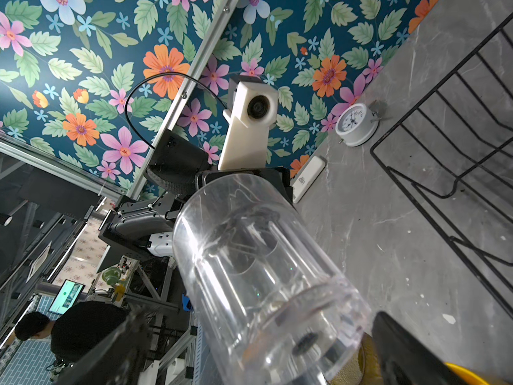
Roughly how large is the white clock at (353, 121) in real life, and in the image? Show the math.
Physical span ≈ 9.2 cm
Edges: (343, 111), (369, 137)
Span in pixels = √((369 - 343)² + (137 - 111)²) = 37 px
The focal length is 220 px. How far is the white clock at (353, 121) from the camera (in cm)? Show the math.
Distance from the camera = focal length × physical span / span in pixels = 220 × 9.2 / 37 = 54.7 cm
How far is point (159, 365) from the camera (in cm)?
89.9
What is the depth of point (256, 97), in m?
0.192
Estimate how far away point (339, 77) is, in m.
0.653
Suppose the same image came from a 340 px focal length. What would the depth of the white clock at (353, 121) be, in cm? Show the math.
Distance from the camera = focal length × physical span / span in pixels = 340 × 9.2 / 37 = 84.5 cm
